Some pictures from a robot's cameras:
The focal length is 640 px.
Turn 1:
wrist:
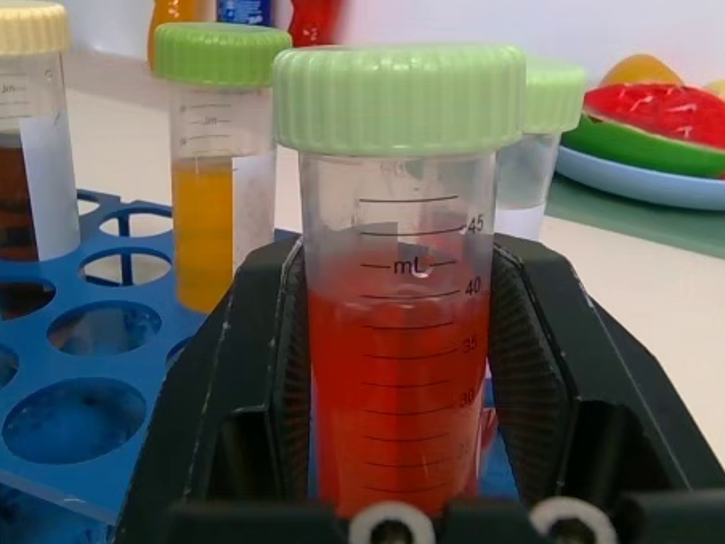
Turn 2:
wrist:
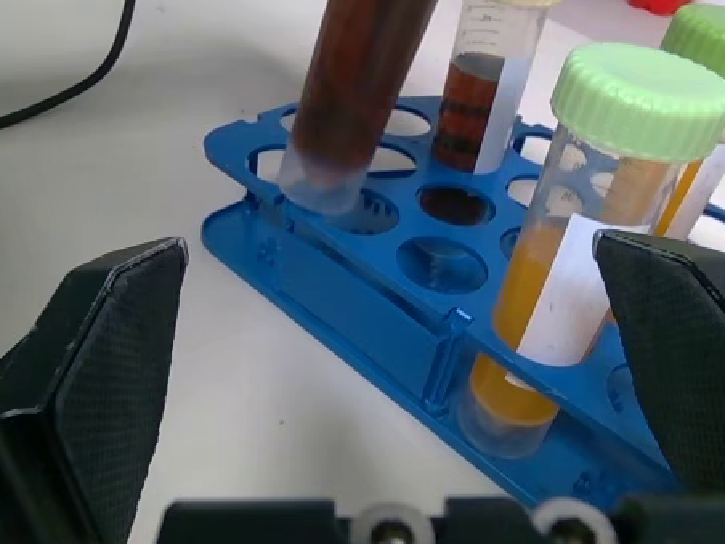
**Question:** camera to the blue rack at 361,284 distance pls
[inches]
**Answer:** 7.5

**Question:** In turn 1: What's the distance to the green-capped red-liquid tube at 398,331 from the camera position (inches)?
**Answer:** 3.4

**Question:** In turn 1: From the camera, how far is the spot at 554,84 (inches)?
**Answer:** 4.9

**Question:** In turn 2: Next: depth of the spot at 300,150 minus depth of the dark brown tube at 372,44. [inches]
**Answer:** 1.0

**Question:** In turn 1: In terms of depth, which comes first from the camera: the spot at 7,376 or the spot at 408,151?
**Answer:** spot at 408,151

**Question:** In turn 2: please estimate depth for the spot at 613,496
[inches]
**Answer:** 6.6

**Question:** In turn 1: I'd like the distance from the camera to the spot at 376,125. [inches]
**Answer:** 2.9

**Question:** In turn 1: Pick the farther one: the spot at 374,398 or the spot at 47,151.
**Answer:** spot at 47,151

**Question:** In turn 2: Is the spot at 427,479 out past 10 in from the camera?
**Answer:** No

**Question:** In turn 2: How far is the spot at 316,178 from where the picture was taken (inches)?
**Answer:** 7.4

